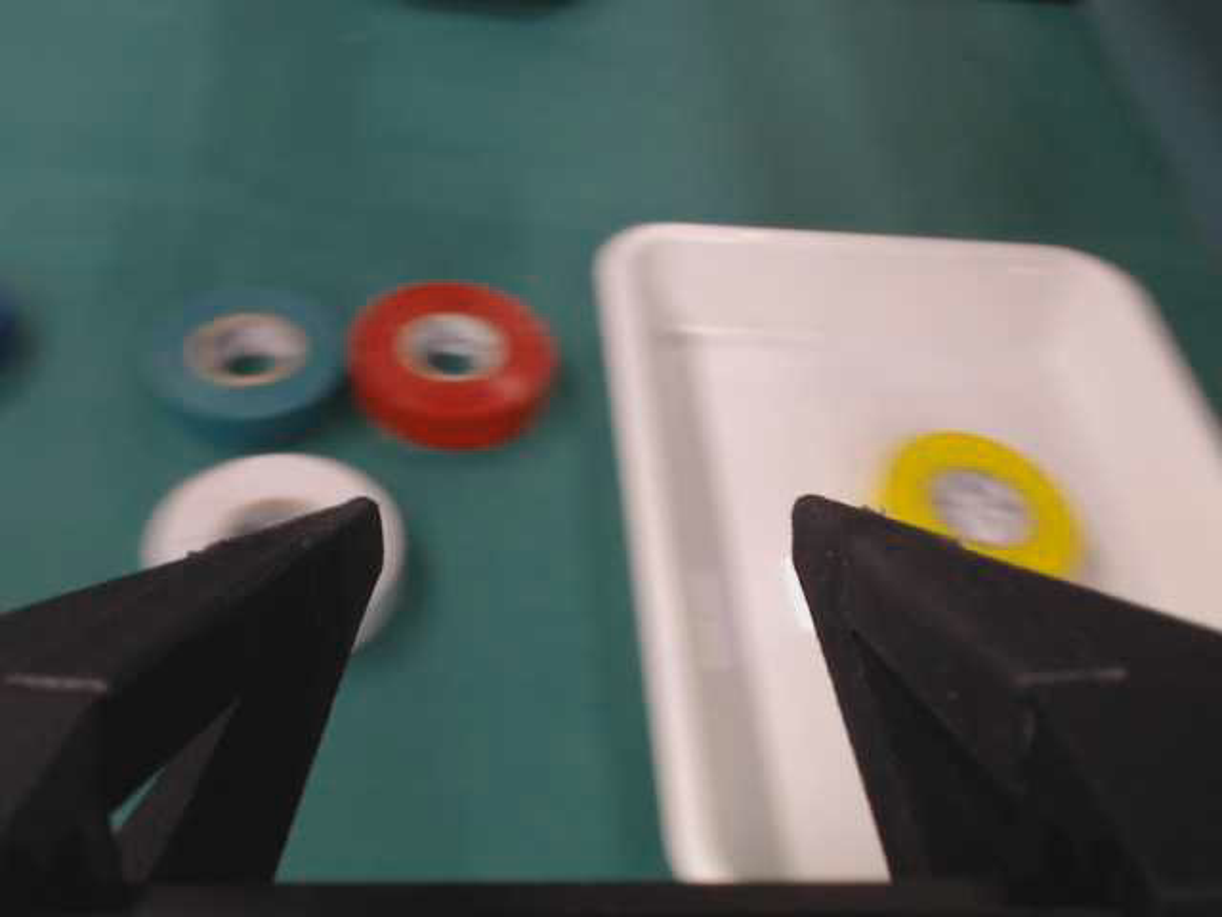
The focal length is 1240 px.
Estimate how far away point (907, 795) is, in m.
0.120
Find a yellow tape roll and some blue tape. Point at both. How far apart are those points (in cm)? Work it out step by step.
Yellow tape roll: pixel (957, 486), depth ~ 45.0 cm
Blue tape: pixel (249, 362), depth ~ 46.1 cm
Offset across the image ~ 26.4 cm
Depth offset = 46.1 - 45.0 = 1.1 cm
Total distance = sqrt(offset across the image**2 + depth offset**2) = sqrt(26.4**2 + 1.1**2) = 26.4 cm
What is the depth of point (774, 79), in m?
0.645
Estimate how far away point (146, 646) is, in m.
0.096
